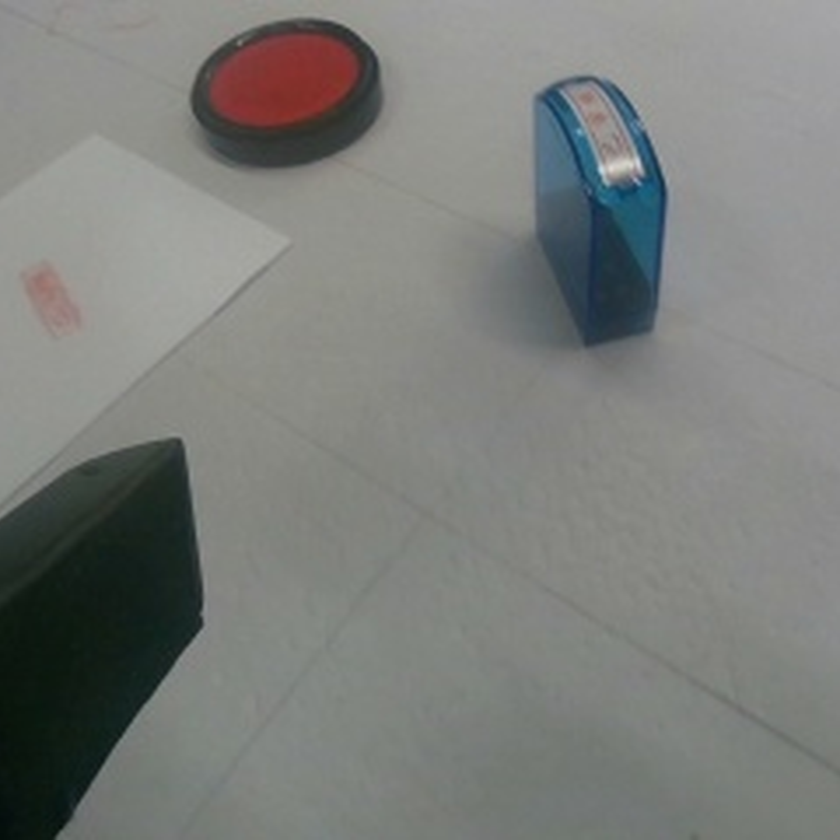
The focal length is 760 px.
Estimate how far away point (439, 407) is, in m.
0.214
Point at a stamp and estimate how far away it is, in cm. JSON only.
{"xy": [603, 211], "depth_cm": 18.1}
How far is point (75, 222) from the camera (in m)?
0.261
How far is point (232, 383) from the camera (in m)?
0.222
